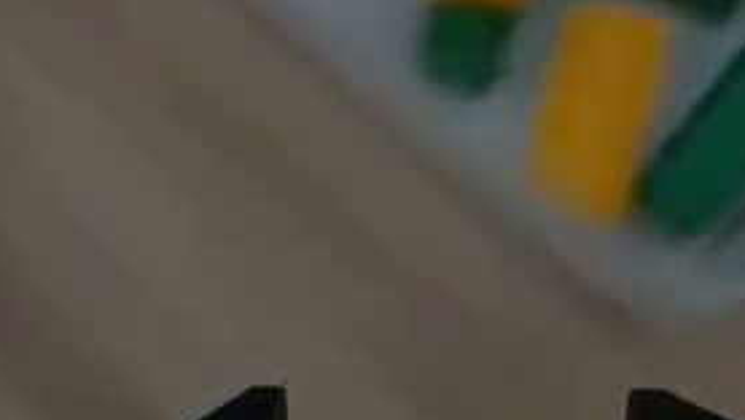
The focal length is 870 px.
Prompt: I'd like the real length of the yellow block @ [609, 60], please. Answer in centimeters. Format: JSON
Response: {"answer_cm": 6.1}

Prompt: What does the yellow block @ [609, 60] measure across? Answer in centimeters. Format: JSON
Response: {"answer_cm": 3.1}

